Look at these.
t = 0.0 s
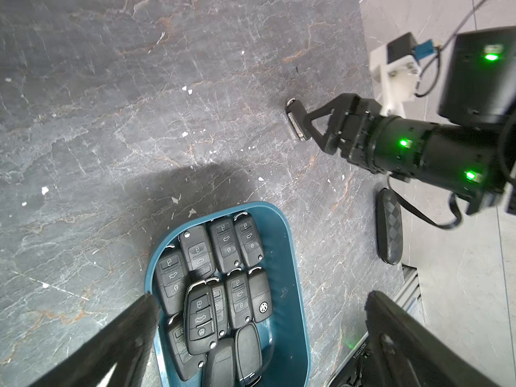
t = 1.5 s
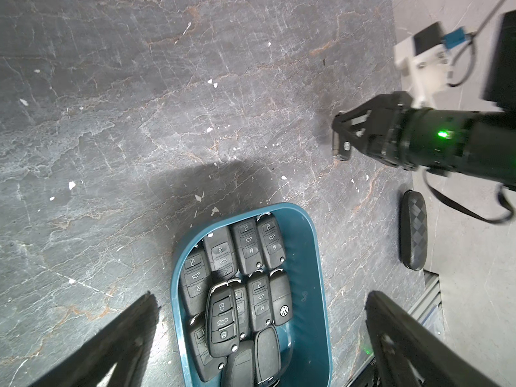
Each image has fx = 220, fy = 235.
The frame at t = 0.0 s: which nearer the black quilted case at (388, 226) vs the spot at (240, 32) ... spot at (240, 32)
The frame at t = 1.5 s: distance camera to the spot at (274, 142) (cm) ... 30.3
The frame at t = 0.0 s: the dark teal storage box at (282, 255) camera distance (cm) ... 28.5
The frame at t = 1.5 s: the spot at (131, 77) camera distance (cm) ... 21.2
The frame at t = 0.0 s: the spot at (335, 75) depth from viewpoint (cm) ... 43.9
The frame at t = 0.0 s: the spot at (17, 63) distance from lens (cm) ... 18.5
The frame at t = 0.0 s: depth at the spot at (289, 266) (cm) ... 27.8
